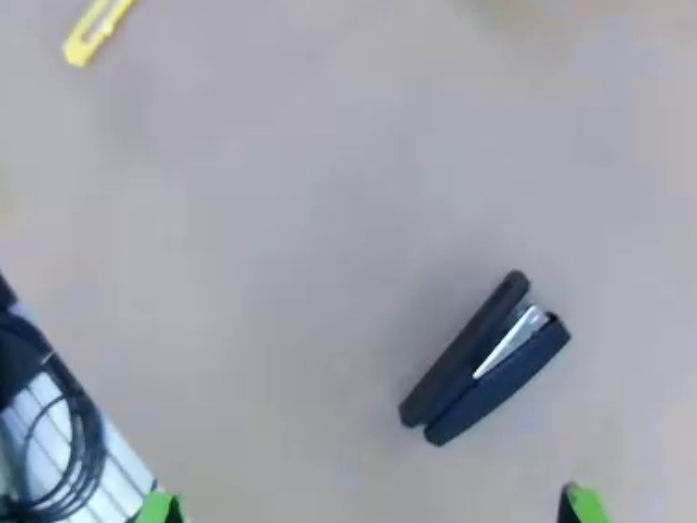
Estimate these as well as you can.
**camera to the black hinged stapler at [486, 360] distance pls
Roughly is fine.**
About 41 centimeters from the camera.

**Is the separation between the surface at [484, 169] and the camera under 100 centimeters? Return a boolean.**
true

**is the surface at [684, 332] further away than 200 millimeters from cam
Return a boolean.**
true

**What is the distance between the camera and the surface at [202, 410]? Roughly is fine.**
Roughly 45 centimeters.

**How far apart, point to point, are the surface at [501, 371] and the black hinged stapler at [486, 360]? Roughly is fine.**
Around 1 centimeter, point to point.

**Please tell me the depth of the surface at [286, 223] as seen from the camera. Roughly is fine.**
44 centimeters, roughly.

